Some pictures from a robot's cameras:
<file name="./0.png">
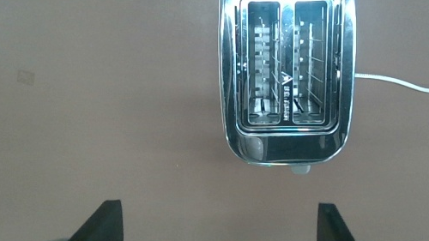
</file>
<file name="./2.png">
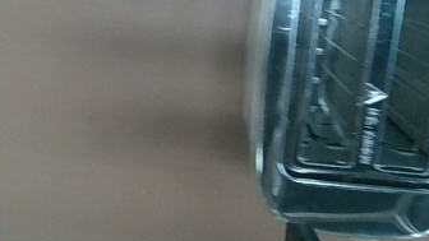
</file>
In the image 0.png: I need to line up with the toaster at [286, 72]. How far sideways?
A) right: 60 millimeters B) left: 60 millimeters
A
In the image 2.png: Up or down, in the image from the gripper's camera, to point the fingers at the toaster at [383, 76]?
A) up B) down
A
